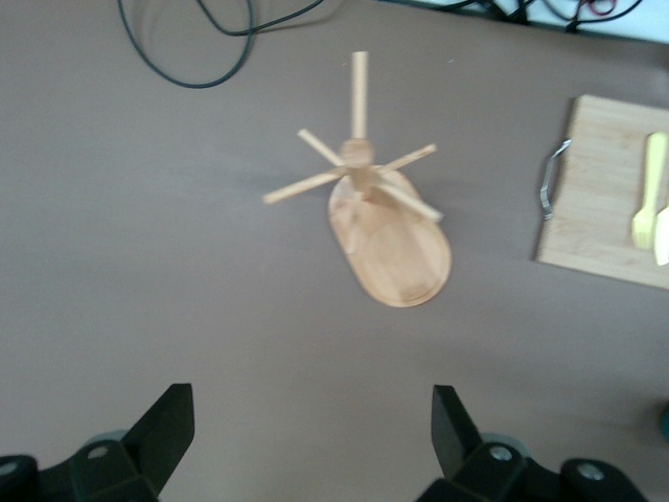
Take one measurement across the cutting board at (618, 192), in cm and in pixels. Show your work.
Actual span ≈ 24.1 cm
Opposite edges: (601, 275), (638, 104)
Span in pixels = √((638 - 601)² + (275 - 104)²) = 175 px
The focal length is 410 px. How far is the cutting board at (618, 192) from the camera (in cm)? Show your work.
Distance = focal length · actual span / span in pixels = 410 · 24.1 / 175 = 56.5 cm
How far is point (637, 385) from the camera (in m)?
0.586
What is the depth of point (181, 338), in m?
0.638
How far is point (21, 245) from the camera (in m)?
0.652
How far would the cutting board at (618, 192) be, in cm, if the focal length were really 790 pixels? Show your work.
Distance = focal length · actual span / span in pixels = 790 · 24.1 / 175 = 108.8 cm
